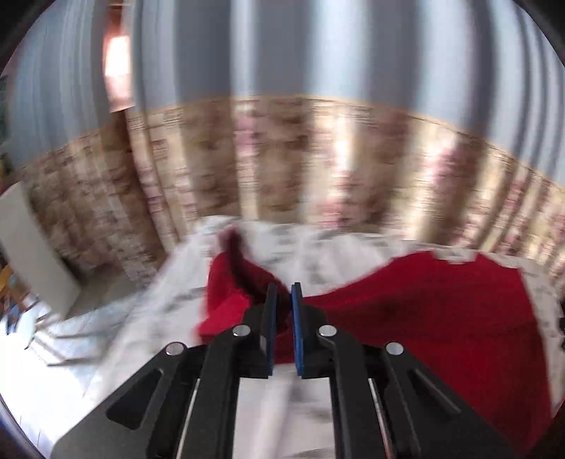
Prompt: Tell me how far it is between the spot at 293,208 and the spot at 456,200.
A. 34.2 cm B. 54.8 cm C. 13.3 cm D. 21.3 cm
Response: B

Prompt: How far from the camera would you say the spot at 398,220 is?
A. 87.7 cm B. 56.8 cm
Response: B

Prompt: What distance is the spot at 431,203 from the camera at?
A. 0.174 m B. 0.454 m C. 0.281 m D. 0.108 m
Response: B

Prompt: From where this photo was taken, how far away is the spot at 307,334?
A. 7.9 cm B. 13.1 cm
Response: A

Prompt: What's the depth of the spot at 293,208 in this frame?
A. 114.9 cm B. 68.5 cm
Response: B

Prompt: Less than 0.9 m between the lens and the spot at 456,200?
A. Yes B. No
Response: A

